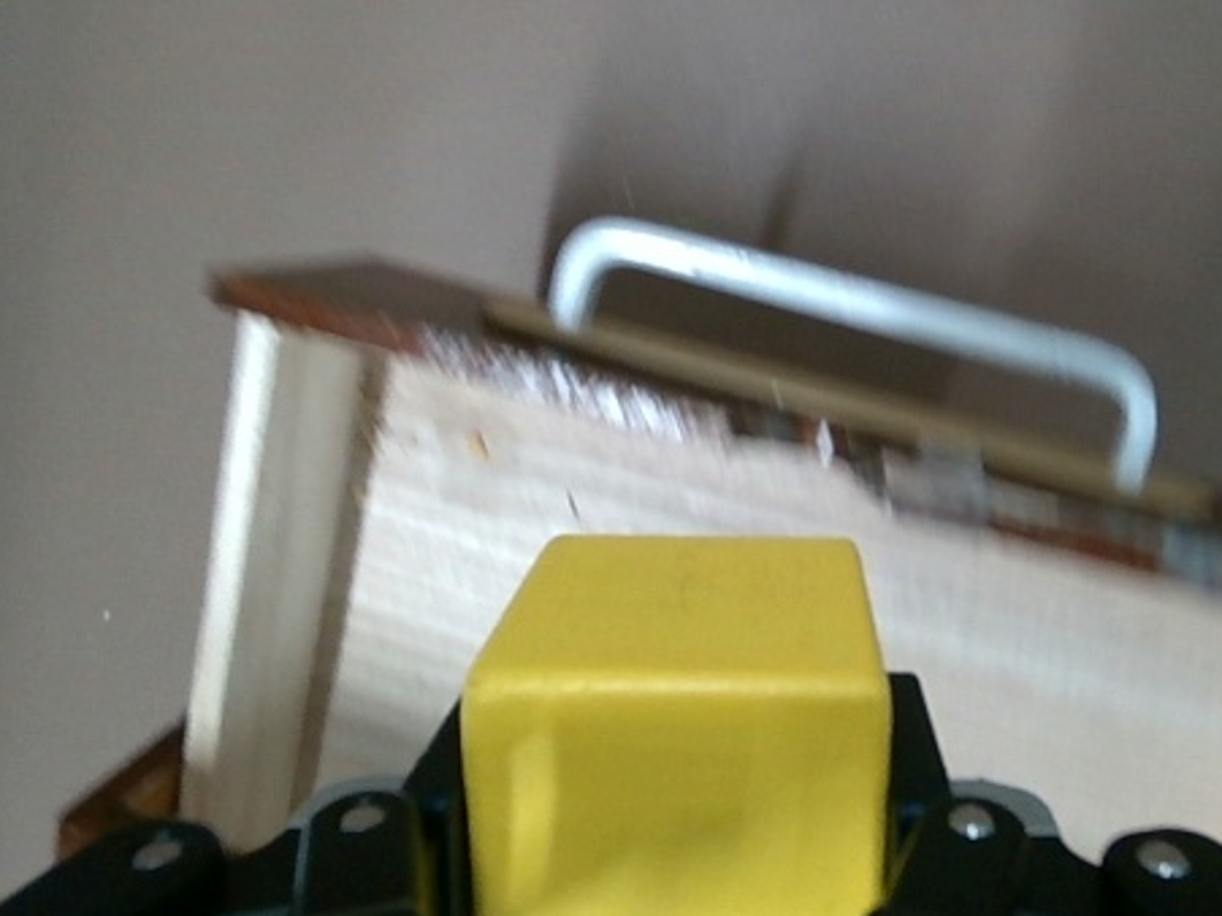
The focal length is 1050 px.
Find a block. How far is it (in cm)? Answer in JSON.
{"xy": [667, 765], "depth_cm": 12.5}
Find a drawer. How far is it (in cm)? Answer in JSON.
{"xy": [629, 481], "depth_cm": 33.4}
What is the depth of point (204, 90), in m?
0.460
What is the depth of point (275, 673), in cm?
34.1
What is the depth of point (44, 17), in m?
0.467
